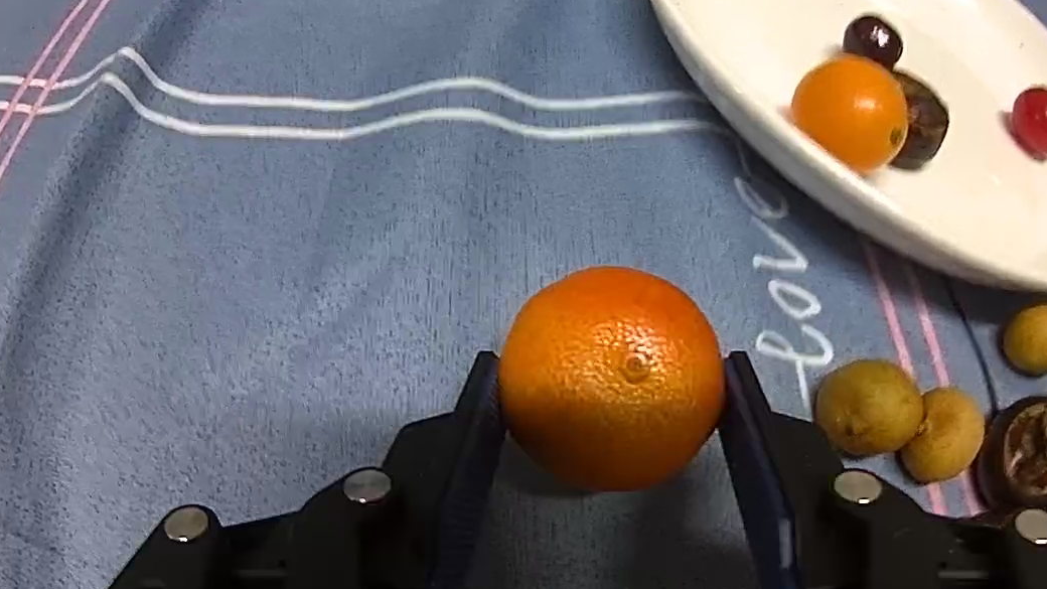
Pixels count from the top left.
If a flashlight at the large round orange at (613, 377) were aimed straight at the brown wrinkled husk, which way across the photo would its beam point, left or right?
A: right B: left
A
For a narrow frame that holds only half the photo, left or right, which half should go in so the brown wrinkled husk is excluded?
A: right B: left
B
